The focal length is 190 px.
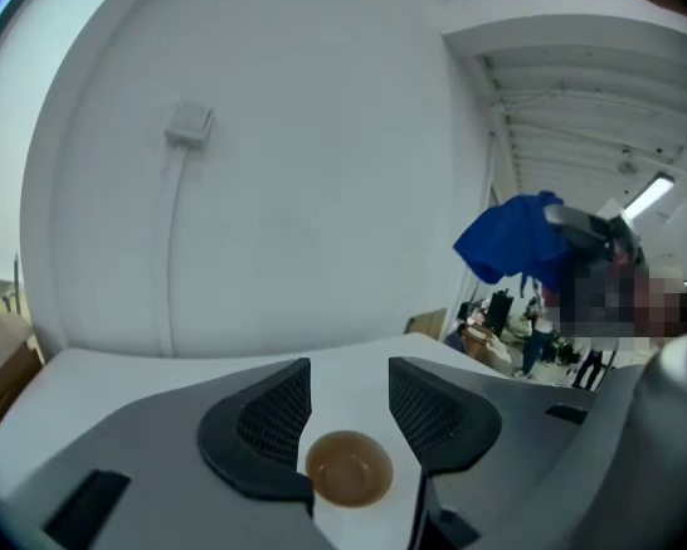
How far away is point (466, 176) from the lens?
1079 mm

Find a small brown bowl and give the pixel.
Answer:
(346, 467)

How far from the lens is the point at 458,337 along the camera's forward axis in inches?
56.79

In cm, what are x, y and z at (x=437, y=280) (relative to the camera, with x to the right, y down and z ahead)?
(61.8, 3.7, 118.4)

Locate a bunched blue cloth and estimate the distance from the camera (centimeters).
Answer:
[512, 238], 14.3 centimeters

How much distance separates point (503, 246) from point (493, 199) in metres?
3.23

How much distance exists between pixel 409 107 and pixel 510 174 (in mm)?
2287

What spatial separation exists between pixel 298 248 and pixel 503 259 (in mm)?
464

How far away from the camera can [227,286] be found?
425 mm

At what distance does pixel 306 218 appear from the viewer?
1.649ft

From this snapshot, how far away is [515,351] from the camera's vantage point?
2.92 metres

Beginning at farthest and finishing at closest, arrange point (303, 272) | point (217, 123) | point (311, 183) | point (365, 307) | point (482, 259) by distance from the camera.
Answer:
point (365, 307) → point (303, 272) → point (311, 183) → point (217, 123) → point (482, 259)

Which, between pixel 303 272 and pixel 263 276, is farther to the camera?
pixel 303 272

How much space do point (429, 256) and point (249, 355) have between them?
38.33 inches

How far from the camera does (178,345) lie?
1.232ft

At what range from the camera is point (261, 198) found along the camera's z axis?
414 millimetres

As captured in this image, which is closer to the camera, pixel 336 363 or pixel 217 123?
pixel 217 123

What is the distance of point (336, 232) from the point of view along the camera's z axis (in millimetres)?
579

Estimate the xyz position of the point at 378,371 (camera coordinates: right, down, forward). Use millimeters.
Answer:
(99, 281, 516)
